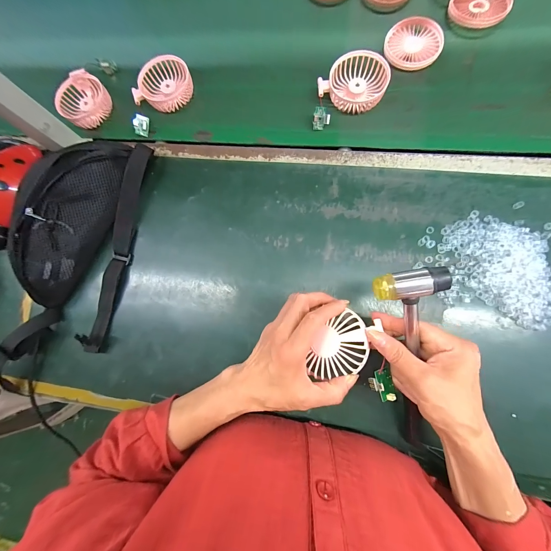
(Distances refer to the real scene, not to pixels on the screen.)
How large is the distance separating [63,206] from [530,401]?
0.692 m

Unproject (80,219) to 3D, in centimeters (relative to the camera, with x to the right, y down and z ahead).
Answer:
(-29.7, -8.5, 37.0)

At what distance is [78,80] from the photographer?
1.433 ft

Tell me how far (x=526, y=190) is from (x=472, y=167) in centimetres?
7.4

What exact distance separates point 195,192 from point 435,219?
36.9cm

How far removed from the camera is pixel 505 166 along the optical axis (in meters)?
0.351

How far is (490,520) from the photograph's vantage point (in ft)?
0.733

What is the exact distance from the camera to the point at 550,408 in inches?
12.29

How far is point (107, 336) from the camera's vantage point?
378mm

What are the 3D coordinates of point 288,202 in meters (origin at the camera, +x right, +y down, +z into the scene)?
(0.020, -0.114, 0.379)

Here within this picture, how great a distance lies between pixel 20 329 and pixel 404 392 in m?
0.520

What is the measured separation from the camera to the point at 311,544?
6.94 inches

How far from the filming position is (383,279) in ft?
0.711

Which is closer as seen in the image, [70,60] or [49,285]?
[49,285]

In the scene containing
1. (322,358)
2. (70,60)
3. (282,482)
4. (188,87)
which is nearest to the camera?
(282,482)

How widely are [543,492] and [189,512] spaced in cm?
41.2

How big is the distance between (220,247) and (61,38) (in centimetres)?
95.9

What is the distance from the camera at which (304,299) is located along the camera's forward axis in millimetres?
266

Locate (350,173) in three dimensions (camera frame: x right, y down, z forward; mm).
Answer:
(114, -157, 372)

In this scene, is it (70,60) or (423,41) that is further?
(70,60)

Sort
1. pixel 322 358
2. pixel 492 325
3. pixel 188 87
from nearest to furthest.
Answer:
pixel 322 358 < pixel 492 325 < pixel 188 87

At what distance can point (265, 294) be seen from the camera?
0.364m

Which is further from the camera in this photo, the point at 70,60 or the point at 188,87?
the point at 70,60
